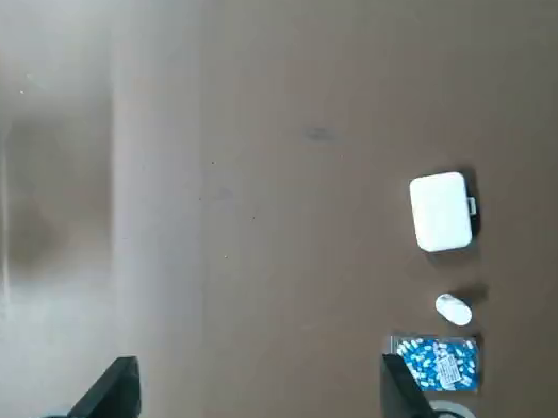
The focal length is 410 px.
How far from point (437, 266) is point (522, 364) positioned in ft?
0.677

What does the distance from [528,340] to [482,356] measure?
75 millimetres

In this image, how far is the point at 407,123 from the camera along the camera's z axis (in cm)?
60.7

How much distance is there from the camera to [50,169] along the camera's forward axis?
61.6cm

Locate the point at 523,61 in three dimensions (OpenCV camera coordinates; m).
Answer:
(0.361, -0.219, 0.601)

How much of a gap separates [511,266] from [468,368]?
0.555 feet

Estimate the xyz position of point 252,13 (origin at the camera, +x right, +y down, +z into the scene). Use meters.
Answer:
(-0.038, -0.285, 0.602)

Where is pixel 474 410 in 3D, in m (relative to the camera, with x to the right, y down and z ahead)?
(0.304, 0.314, 0.628)

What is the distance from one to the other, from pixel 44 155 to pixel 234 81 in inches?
11.98

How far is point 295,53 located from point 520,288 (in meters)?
0.491

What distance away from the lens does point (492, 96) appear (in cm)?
60.4

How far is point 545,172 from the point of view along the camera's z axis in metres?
0.608

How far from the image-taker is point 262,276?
24.45 inches

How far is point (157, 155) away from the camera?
61.4 centimetres

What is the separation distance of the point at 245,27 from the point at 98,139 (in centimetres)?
27.3

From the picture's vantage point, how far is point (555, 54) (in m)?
0.600

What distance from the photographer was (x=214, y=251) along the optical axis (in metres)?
0.620

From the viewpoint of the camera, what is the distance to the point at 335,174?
61.2 cm
